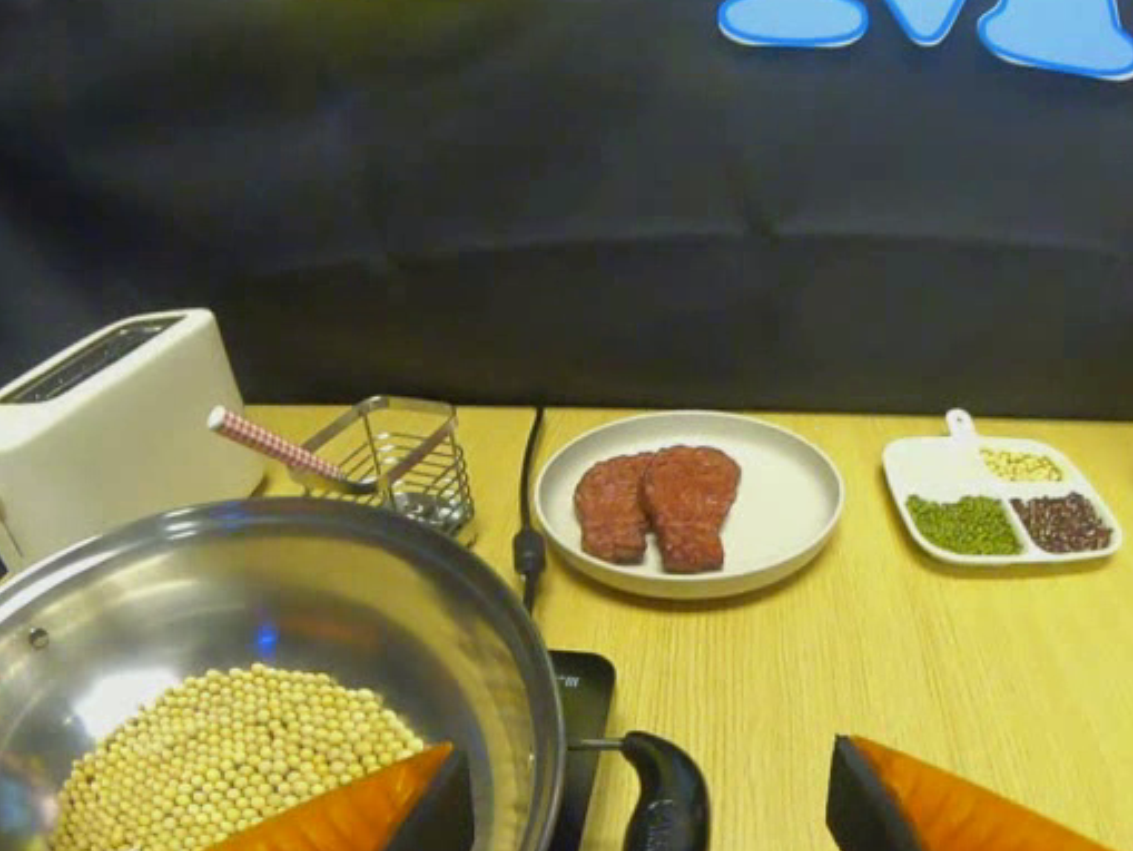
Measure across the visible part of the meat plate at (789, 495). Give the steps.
Actual span ≈ 20.9 cm
Edges: (533, 504), (842, 504)
Apparent span = 842 − 533 = 309 px
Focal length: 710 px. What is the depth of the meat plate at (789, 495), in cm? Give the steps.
Distance from the camera = focal length × actual span / apparent span = 710 × 20.9 / 309 = 48.0 cm
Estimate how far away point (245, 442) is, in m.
0.346
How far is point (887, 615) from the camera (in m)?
0.394
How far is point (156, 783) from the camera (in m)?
0.216
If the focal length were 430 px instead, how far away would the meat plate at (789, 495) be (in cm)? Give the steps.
Distance from the camera = focal length × actual span / apparent span = 430 × 20.9 / 309 = 29.1 cm
